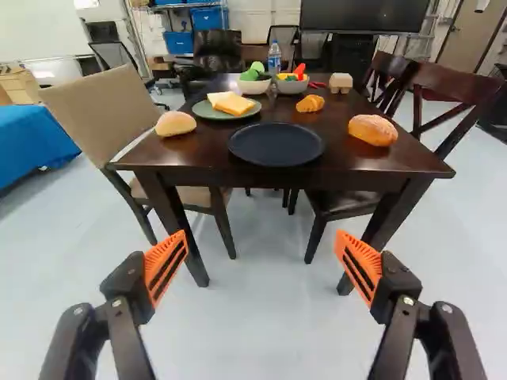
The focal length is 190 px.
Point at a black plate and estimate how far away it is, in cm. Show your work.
Location: (266, 144)
Opposite edges: (228, 144), (323, 144)
Span in the image = 323 - 228 = 95 px
Physical span: about 22.9 cm
Distance = focal length * physical span / span in the image = 190 * 22.9 / 95 = 45.8 cm
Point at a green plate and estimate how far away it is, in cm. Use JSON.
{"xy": [203, 108], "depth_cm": 65.0}
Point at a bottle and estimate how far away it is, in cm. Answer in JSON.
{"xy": [275, 53], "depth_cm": 80.6}
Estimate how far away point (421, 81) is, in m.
0.718
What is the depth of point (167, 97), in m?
3.128
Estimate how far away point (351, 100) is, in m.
0.782
